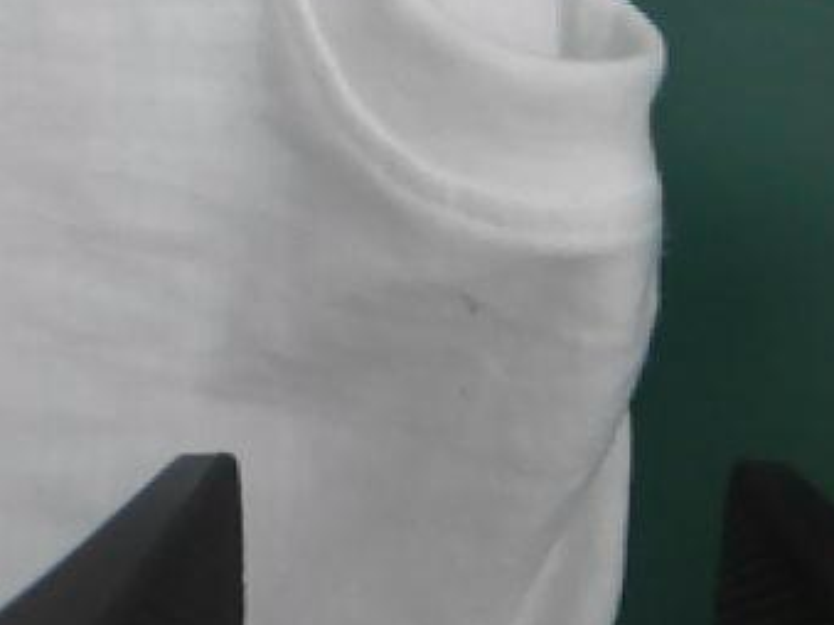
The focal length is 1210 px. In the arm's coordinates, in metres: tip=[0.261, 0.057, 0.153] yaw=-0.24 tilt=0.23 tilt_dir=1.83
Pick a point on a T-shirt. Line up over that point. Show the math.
T-shirt: pixel (166, 97)
Going straight down, the gripper lands at: (524, 363)
Error right in the picture ≈ -0.057 m
Error up in the picture ≈ 0.041 m
Picture right, in the arm's axes = (cos(yaw), sin(yaw)) = (cos(-0.24), sin(-0.24)) = (0.971, -0.238)
Picture up, in the arm's axes = (-sin(yaw), cos(yaw)) = (0.238, 0.971)
Move = error right × picture right + error up × picture up = -0.057 × (0.971, -0.238) + 0.041 × (0.238, 0.971) = (-0.046, 0.053) m
New position = tip + move = (0.261, 0.057) + (-0.046, 0.053) = (0.215, 0.110) m
Distance to move = √((-0.046)² + 0.053²) = 0.070 m
Lined up before the move (within 0.02 m)? 0.070 ≥ 0.02, so no
